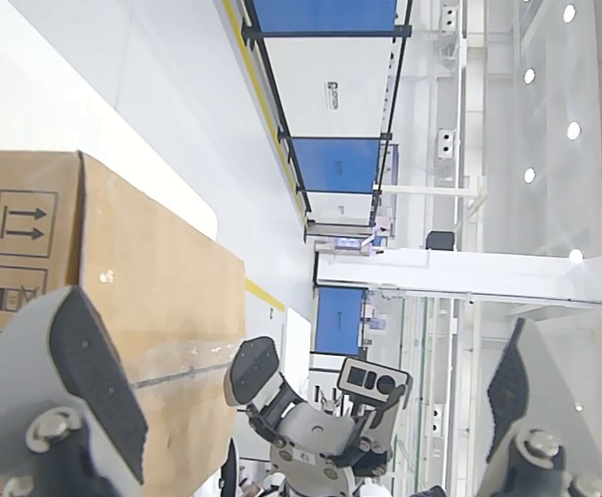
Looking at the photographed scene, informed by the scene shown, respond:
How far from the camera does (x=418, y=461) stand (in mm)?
6415

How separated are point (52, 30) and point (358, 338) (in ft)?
20.55

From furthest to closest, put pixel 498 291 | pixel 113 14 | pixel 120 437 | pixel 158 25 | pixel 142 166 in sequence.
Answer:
pixel 498 291
pixel 158 25
pixel 113 14
pixel 142 166
pixel 120 437

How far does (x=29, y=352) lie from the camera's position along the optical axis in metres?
0.08

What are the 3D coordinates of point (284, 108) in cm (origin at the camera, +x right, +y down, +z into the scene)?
(-14.5, -119.6, 381.3)

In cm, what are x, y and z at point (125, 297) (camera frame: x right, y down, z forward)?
(-10.2, 2.8, 24.4)

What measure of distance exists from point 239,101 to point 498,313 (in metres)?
5.29

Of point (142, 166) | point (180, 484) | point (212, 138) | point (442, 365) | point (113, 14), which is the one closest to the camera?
point (180, 484)

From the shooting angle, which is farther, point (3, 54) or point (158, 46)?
point (158, 46)

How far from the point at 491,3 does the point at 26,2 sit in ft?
23.88

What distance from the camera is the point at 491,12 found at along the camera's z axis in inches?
264.15

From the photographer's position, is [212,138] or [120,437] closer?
[120,437]

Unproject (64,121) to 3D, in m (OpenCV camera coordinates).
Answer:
(-0.234, -0.126, 0.429)

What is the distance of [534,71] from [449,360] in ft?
14.76

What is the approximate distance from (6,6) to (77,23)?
4.069 ft

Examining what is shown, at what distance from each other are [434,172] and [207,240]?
6.47 meters

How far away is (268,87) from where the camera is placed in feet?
11.89

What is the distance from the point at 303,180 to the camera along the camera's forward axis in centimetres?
508.0

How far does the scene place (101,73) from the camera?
1.52 metres

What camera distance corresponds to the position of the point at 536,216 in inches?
245.89

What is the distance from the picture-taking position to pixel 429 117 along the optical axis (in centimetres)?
644.3

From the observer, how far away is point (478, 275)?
222.63 inches

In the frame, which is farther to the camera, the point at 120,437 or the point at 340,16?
the point at 340,16
